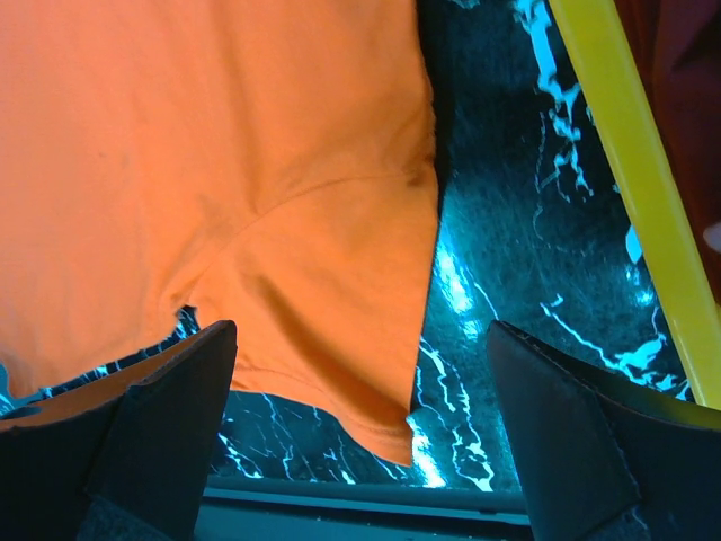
Looking at this photo, is the point at (543, 396) or the point at (302, 281) farther from where the picture was taken?
[A] the point at (302, 281) [B] the point at (543, 396)
A
Which one is deeper in the image, the point at (86, 253) or the point at (487, 185)?
[A] the point at (86, 253) [B] the point at (487, 185)
A
Distance of the point at (170, 156) from the lens?
[A] 25.9 centimetres [B] 18.0 centimetres
A
I need the actual distance from the point at (293, 405) to the point at (406, 363), not the on-screen one.
[A] 82.9 centimetres [B] 10.7 centimetres [C] 41.9 centimetres [D] 21.2 centimetres
B
Find the distance between the point at (170, 156) and the point at (302, 281).
[A] 21.2 centimetres [B] 5.5 centimetres [C] 10.8 centimetres
C
Is it the case that the point at (293, 405) is closer to the camera than the point at (406, 363)?
[A] No [B] Yes
A
Straight-line distance, the point at (86, 253) to the point at (487, 185)?
[A] 31.1 centimetres [B] 19.2 centimetres [C] 11.9 centimetres [D] 7.4 centimetres
A
